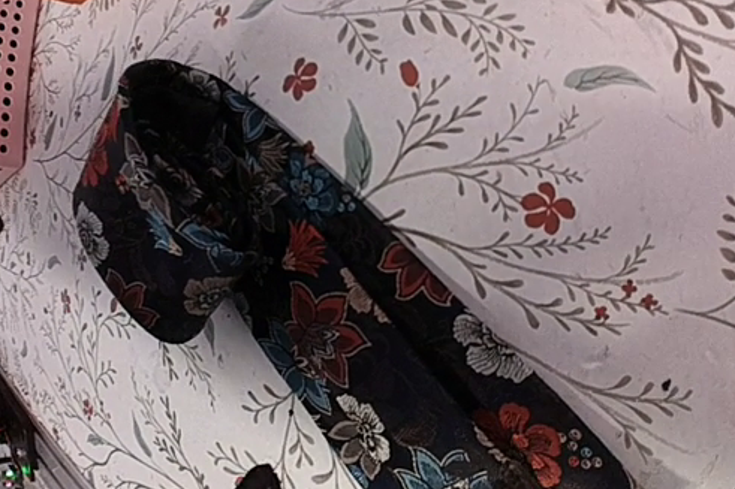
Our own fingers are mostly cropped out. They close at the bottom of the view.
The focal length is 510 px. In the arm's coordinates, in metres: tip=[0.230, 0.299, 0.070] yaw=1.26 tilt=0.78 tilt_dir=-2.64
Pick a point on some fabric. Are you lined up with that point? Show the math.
Fabric: pixel (201, 204)
Spot straight below the gripper: (486, 418)
Error right in the image ≈ -0.089 m
Error up in the image ≈ 0.065 m
Image right, in the arm's axes = (cos(yaw), sin(yaw)) = (cos(1.26), sin(1.26)) = (0.306, 0.952)
Image up, in the arm's axes = (-sin(yaw), cos(yaw)) = (-0.952, 0.306)
Move = error right × image right + error up × image up = -0.089 × (0.306, 0.952) + 0.065 × (-0.952, 0.306) = (-0.089, -0.065) m
New position = tip + move = (0.230, 0.299) + (-0.089, -0.065) = (0.141, 0.234) m
Distance to move = √((-0.089)² + (-0.065)²) = 0.110 m
Lined up (within 0.02 m)? 0.110 ≥ 0.02, so no
